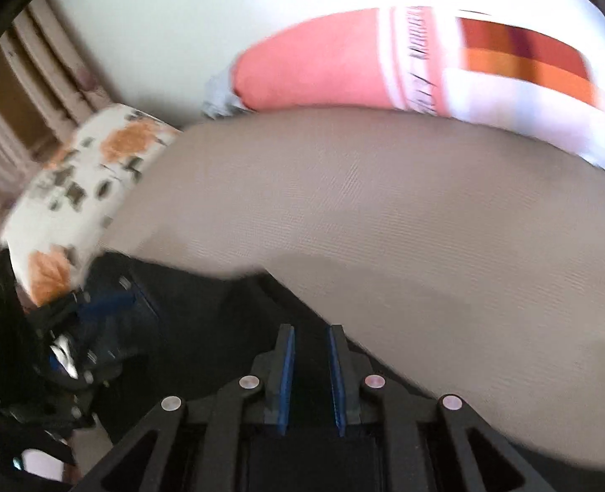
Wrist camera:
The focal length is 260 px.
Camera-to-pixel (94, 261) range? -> It's about 28.3 cm away.
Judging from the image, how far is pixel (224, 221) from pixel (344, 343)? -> Straight line: 23.0 cm.
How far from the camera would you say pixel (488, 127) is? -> 24.3 cm or so.
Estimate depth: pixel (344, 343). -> Somewhere near 9.7 cm.
